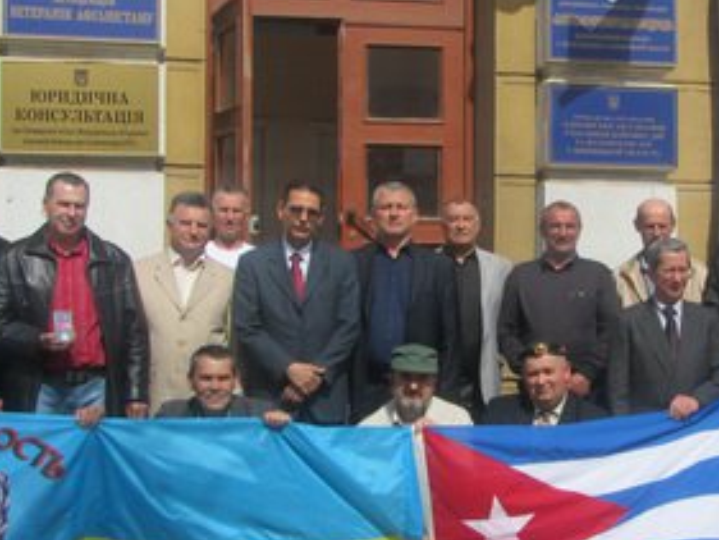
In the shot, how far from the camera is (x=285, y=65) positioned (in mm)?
10226

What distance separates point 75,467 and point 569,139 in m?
3.72

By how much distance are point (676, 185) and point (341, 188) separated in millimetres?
2081

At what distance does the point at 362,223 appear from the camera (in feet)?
26.2

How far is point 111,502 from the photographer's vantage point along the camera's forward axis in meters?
5.28

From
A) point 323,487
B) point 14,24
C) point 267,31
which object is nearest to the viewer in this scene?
point 323,487

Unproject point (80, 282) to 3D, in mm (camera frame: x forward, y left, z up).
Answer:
(5742, 1197, -55)

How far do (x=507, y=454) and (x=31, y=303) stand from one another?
212cm

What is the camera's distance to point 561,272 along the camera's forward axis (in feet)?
19.9

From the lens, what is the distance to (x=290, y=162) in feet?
31.0

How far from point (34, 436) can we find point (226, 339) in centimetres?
109

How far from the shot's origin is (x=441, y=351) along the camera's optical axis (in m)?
6.08

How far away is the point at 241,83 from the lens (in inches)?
285

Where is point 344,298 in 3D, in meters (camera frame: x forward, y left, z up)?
(5.88, 0.07, -0.13)

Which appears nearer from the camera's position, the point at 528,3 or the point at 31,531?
the point at 31,531

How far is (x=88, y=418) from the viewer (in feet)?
17.2

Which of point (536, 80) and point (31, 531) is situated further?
point (536, 80)

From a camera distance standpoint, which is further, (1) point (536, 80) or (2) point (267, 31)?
(2) point (267, 31)

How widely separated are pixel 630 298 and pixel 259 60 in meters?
4.82

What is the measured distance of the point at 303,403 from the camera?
5.81 meters

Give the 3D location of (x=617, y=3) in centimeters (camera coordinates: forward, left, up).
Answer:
(775, -157, 162)

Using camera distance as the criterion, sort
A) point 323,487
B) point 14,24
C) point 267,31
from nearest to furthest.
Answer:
point 323,487
point 14,24
point 267,31

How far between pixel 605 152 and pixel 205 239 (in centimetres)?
279
